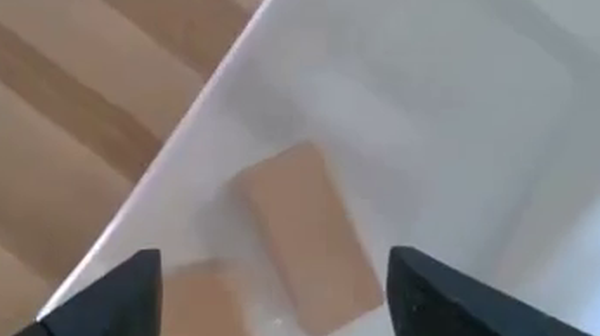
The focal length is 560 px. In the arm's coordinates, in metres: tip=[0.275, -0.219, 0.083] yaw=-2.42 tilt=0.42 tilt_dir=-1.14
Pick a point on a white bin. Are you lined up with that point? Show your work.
White bin: at (526, 94)
Going straight down, the gripper lands at: (223, 238)
Error right in the picture ≈ 0.118 m
Error up in the picture ≈ 0.055 m
Picture right, in the arm's axes = (cos(yaw), sin(yaw)) = (cos(-2.42), sin(-2.42)) = (-0.751, -0.661)
Picture up, in the arm's axes = (-sin(yaw), cos(yaw)) = (0.661, -0.751)
Move = error right × picture right + error up × picture up = 0.118 × (-0.751, -0.661) + 0.055 × (0.661, -0.751) = (-0.052, -0.119) m
Goal = tip + move = (0.275, -0.219) + (-0.052, -0.119) = (0.223, -0.338) m
Length of the move = √((-0.052)² + (-0.119)²) = 0.130 m
Lined up (within 0.02 m)? 0.130 ≥ 0.02, so no
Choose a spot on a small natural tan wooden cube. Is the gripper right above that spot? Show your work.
Small natural tan wooden cube: at (288, 187)
Going straight down, the gripper lands at: (223, 238)
Error right in the picture ≈ 0.020 m
Error up in the picture ≈ 0.018 m
Picture right, in the arm's axes = (cos(yaw), sin(yaw)) = (cos(-2.42), sin(-2.42)) = (-0.751, -0.661)
Picture up, in the arm's axes = (-sin(yaw), cos(yaw)) = (0.661, -0.751)
Move = error right × picture right + error up × picture up = 0.020 × (-0.751, -0.661) + 0.018 × (0.661, -0.751) = (-0.003, -0.027) m
Goal = tip + move = (0.275, -0.219) + (-0.003, -0.027) = (0.272, -0.246) m
Length of the move = √((-0.003)² + (-0.027)²) = 0.027 m
Lined up (within 0.02 m)? 0.027 ≥ 0.02, so no
